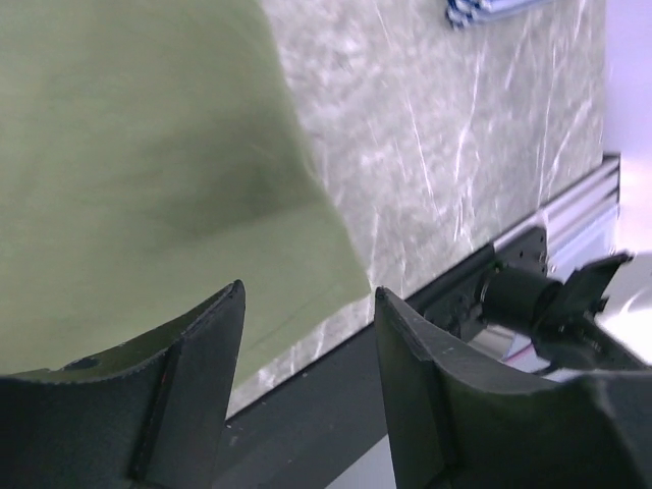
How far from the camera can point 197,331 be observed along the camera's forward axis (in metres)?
0.10

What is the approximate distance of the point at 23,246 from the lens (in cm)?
19.4

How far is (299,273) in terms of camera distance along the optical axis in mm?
287

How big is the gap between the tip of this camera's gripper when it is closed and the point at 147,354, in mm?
75

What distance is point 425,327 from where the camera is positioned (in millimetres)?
103

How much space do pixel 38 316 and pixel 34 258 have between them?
31 mm

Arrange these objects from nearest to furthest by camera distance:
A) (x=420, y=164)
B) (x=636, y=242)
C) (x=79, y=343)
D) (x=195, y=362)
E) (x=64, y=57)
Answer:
(x=195, y=362)
(x=64, y=57)
(x=79, y=343)
(x=420, y=164)
(x=636, y=242)

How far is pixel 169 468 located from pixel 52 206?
6.65 inches

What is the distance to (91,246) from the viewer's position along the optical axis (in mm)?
210

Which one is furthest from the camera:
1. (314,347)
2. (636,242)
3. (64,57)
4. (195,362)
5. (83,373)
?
(636,242)

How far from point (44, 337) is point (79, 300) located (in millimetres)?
25

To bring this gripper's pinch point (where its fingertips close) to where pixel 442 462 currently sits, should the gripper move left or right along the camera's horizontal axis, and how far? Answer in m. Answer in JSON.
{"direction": "right", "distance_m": 0.025}

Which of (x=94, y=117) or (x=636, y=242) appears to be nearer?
(x=94, y=117)

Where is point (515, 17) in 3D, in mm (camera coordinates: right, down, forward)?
(174, -208, 357)

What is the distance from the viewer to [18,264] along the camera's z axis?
0.639ft

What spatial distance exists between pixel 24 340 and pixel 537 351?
361mm

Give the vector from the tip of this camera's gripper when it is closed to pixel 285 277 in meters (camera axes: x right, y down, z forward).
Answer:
(-0.021, 0.004, 0.132)

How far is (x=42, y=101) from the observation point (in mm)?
187

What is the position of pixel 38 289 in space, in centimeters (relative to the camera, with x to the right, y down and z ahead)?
(-14.6, 2.2, 20.1)

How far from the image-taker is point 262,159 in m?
0.25

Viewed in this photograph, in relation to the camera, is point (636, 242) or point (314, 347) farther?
point (636, 242)

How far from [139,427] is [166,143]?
0.18m

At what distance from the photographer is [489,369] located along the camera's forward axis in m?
0.08

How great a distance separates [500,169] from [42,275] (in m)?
0.38

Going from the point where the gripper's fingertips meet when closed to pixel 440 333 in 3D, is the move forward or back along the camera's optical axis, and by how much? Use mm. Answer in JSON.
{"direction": "back", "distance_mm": 50}

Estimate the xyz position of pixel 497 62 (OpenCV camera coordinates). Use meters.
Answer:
(0.156, -0.167, 0.357)

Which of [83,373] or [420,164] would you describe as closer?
[83,373]
